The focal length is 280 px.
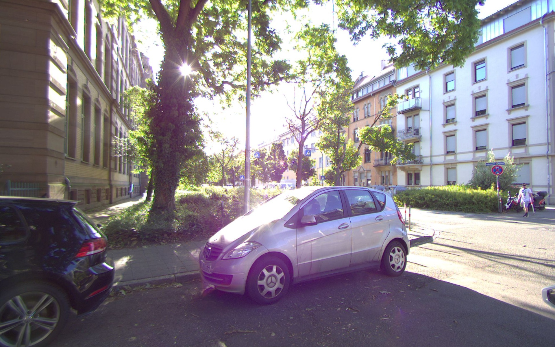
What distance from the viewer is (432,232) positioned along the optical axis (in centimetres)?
939

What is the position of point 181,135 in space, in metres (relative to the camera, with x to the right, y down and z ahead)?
(-3.42, -1.34, 9.90)

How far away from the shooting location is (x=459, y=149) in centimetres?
2982

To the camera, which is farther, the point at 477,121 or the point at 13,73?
the point at 477,121

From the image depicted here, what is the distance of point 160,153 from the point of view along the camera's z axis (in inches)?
371

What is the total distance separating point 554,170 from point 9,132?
33.0 metres

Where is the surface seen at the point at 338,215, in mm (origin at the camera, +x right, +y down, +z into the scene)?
(941, 616, 4561)

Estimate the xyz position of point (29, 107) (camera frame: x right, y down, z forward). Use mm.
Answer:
(-7552, -1983, 8584)

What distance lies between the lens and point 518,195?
15.9 metres

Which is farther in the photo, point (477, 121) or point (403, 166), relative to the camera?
point (403, 166)

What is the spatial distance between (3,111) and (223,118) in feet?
41.1

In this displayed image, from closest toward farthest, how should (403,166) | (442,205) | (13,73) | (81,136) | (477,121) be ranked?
(13,73), (81,136), (442,205), (477,121), (403,166)

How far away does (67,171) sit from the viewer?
11.0 m

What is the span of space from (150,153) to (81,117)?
737cm

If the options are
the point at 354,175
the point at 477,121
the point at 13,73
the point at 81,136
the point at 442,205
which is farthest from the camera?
the point at 354,175

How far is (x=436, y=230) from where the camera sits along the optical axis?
32.7 feet

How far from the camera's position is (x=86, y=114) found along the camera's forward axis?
45.3 ft

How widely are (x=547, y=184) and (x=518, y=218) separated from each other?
15.3 m

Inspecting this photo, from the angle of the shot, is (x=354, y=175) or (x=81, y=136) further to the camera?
(x=354, y=175)

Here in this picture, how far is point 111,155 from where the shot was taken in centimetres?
1885

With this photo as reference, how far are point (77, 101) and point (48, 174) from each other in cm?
461

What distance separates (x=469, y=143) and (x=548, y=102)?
695cm

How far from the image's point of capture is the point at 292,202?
4273 mm
